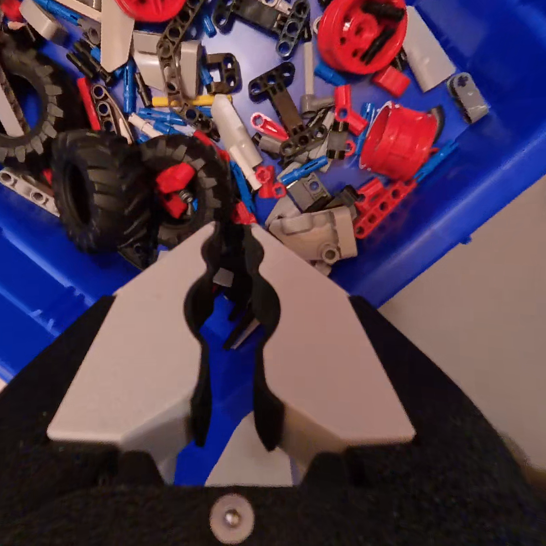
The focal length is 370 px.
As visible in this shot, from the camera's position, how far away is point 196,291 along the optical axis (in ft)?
0.321

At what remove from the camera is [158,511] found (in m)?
0.050

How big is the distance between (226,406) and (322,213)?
0.107 metres

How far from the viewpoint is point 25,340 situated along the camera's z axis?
128mm

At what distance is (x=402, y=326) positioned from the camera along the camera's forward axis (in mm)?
225

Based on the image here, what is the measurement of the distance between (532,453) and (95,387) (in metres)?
0.285

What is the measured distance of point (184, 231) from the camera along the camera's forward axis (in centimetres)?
17.4

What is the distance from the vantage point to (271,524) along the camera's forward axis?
5.1 centimetres

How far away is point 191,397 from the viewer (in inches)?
2.74

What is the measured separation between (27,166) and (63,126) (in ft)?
0.086

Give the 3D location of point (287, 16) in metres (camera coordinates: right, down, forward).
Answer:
(0.005, -0.114, 0.162)

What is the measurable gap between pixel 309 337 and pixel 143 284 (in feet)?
0.153

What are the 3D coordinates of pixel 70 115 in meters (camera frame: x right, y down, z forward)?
(-0.095, -0.074, 0.160)

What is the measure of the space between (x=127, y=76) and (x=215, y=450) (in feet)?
0.602

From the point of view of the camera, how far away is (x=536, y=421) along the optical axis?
0.247m

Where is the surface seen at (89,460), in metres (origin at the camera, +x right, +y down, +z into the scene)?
(-0.031, 0.031, 0.058)

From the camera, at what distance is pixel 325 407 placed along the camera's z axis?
0.233 feet
